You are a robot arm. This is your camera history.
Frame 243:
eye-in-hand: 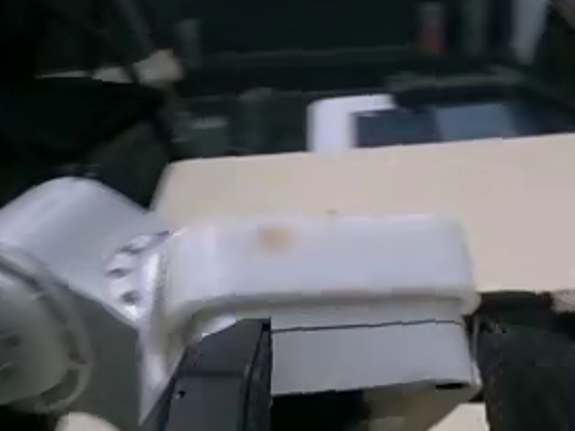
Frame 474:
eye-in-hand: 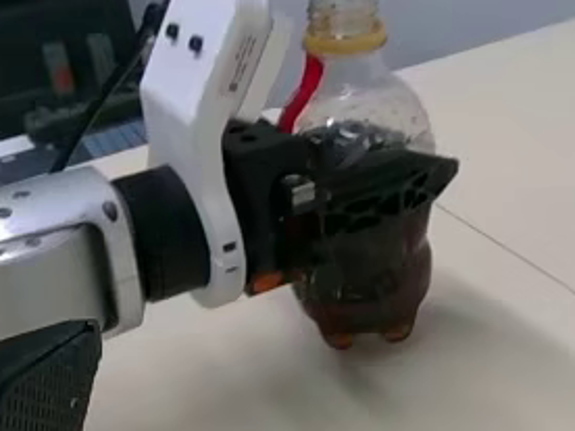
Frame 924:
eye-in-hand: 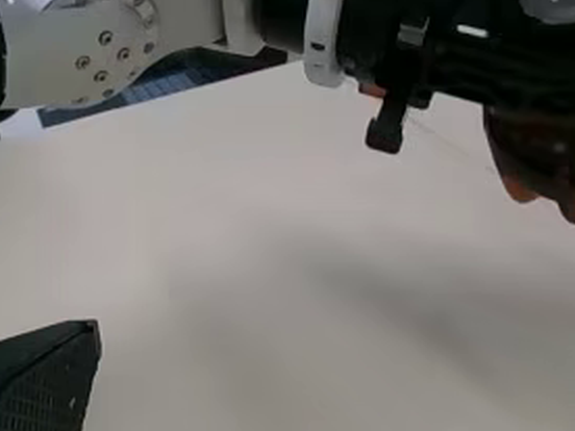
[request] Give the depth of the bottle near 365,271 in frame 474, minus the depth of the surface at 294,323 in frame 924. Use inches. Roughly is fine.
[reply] -2 inches
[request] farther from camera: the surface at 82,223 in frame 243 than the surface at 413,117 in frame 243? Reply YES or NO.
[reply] NO
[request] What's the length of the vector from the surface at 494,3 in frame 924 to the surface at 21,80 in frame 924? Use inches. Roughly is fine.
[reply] ~7 inches
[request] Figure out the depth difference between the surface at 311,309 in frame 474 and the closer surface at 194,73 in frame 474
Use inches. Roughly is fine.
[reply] ~4 inches
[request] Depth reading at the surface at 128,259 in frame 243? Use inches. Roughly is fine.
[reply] ~9 inches
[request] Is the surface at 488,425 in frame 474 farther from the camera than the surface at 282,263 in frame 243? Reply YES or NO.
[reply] YES
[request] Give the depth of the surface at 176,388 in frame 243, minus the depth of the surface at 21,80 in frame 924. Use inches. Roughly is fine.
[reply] -8 inches
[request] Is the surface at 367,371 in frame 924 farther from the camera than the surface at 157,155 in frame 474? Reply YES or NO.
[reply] YES
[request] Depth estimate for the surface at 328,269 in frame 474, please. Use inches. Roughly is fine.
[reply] ~13 inches
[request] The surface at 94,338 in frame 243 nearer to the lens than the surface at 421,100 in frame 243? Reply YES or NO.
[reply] YES
